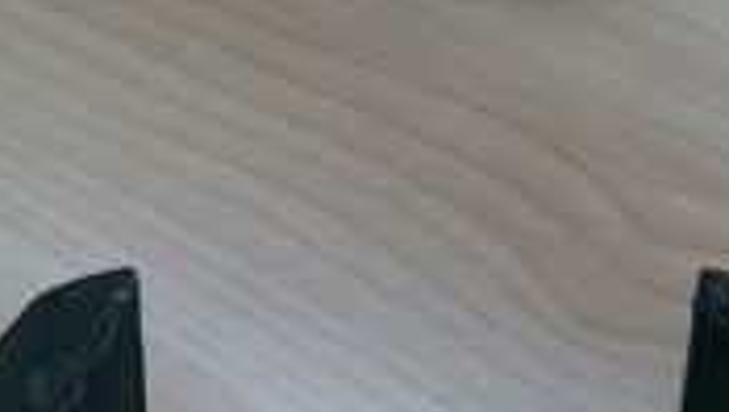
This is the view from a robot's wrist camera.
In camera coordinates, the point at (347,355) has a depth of 17.5 centimeters.
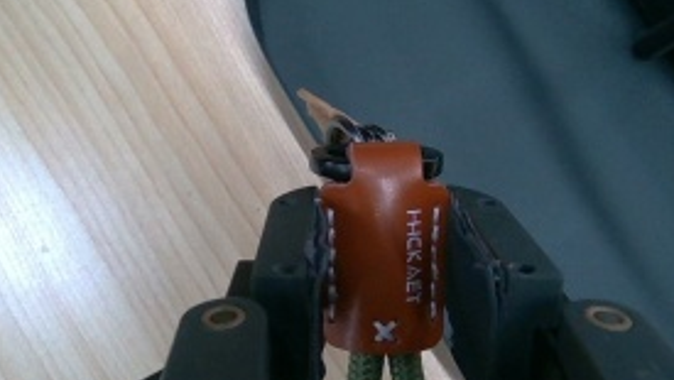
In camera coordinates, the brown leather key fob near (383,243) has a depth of 9.2 centimeters.
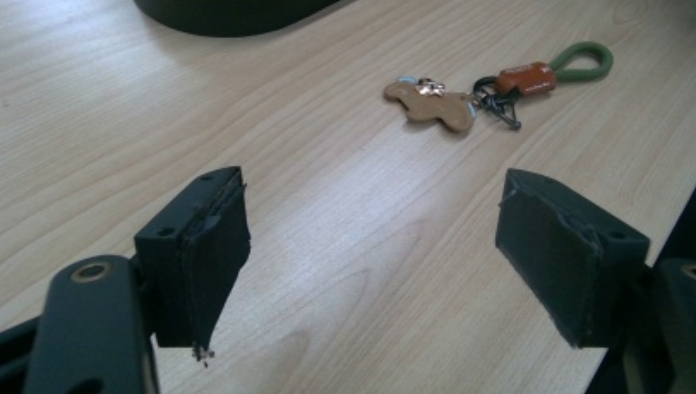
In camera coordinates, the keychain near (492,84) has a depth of 24.5 centimeters.
